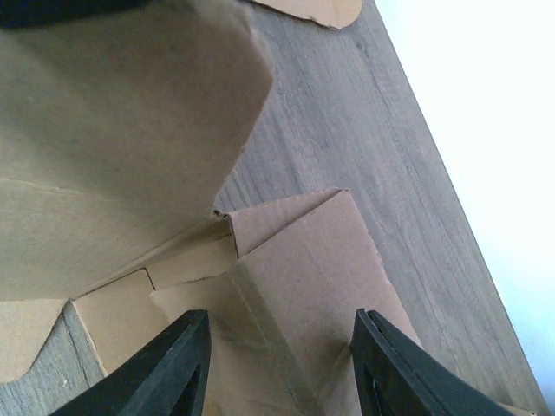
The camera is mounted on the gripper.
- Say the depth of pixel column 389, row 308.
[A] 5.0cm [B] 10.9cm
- [B] 10.9cm
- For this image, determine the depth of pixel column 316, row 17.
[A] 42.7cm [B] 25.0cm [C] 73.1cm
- [A] 42.7cm
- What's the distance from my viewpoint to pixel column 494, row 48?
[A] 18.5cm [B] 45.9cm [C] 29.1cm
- [B] 45.9cm
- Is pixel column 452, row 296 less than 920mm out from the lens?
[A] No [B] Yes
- [B] Yes
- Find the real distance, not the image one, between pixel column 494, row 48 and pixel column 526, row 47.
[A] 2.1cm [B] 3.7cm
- [B] 3.7cm
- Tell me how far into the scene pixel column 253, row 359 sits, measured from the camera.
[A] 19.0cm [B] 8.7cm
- [B] 8.7cm
